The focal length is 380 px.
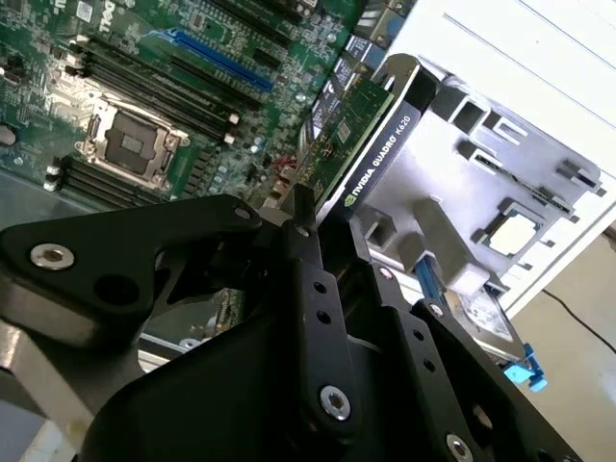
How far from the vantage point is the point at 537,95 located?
384 millimetres

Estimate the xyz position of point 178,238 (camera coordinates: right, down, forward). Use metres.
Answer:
(-0.029, 0.002, 0.085)

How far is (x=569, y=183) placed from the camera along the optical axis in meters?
0.423

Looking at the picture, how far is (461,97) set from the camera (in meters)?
0.347

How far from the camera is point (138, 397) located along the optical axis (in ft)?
0.184

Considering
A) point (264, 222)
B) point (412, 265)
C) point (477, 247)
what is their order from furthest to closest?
point (477, 247), point (412, 265), point (264, 222)

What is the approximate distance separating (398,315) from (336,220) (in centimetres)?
5.1

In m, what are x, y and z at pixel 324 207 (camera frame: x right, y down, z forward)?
(0.006, -0.008, 0.135)

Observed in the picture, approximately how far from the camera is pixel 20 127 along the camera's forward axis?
0.374 meters

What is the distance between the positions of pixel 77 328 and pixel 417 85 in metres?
0.117

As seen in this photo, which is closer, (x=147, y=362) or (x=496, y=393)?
(x=496, y=393)

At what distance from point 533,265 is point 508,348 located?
172mm

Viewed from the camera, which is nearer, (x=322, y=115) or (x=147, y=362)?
(x=322, y=115)

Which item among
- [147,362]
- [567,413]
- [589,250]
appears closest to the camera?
[147,362]

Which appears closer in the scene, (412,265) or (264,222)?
(264,222)

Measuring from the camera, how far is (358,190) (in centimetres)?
13.4

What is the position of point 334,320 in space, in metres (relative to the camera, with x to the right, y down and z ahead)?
(0.006, 0.019, 0.082)

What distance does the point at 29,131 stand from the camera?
376 mm

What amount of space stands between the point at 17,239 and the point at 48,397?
0.088 ft

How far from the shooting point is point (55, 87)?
0.355 metres

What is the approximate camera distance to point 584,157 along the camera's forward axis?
414 mm

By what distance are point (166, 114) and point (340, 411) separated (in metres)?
0.365

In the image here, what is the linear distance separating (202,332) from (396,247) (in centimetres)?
25.0
